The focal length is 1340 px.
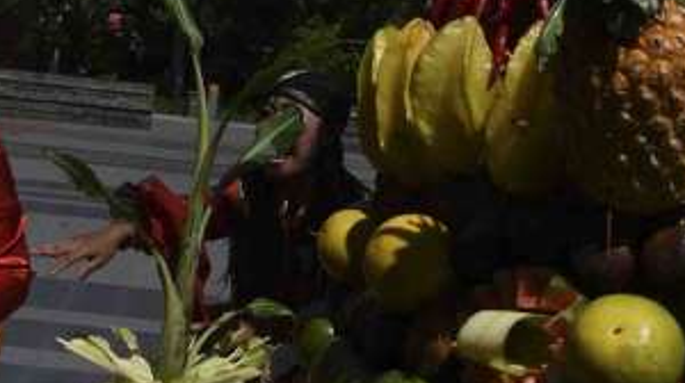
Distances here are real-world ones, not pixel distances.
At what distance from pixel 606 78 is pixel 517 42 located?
20.2 inches

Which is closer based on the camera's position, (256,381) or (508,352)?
(508,352)

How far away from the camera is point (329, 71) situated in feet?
11.1

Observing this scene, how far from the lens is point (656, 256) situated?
1.87 meters

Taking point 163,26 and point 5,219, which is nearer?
point 5,219

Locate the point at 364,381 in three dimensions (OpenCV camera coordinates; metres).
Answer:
(0.04, 0.31, 2.21)

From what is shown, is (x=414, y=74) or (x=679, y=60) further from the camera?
(x=414, y=74)

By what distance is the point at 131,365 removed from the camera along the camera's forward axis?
8.24 feet

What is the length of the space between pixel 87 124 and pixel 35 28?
9.86 metres

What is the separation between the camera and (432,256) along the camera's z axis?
2.15m

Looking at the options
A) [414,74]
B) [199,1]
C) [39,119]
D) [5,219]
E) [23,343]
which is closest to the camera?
[414,74]

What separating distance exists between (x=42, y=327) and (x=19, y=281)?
4061 mm

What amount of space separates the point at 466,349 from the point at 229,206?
4.93ft

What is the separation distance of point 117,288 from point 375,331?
227 inches

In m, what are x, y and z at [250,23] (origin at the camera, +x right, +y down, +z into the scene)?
(-1.90, -3.44, 27.41)

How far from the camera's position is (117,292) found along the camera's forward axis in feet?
25.3

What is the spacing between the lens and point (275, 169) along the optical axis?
326 centimetres

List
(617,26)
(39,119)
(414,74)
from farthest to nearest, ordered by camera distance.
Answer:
(39,119)
(414,74)
(617,26)

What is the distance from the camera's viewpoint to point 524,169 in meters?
2.03

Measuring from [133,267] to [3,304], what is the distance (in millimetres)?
6018

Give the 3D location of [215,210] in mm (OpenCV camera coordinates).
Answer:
(-322, 49, 3398)

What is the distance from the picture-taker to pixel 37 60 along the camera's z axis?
29.7 metres

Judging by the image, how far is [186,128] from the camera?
21.4 meters
